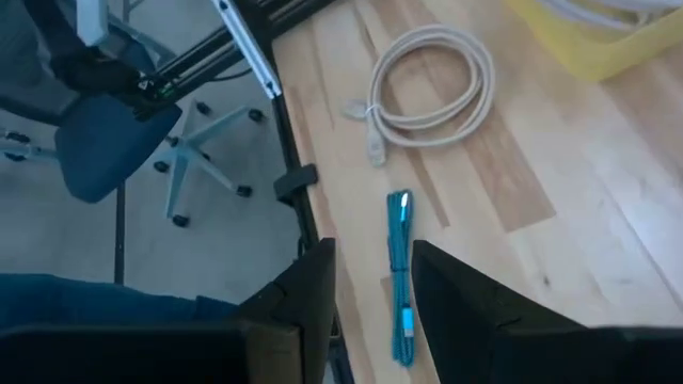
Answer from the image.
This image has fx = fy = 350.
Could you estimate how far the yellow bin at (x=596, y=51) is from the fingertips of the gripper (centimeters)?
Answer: 31.7 cm
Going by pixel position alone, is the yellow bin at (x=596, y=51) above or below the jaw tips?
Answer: above
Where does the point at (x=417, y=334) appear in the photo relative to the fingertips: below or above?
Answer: below
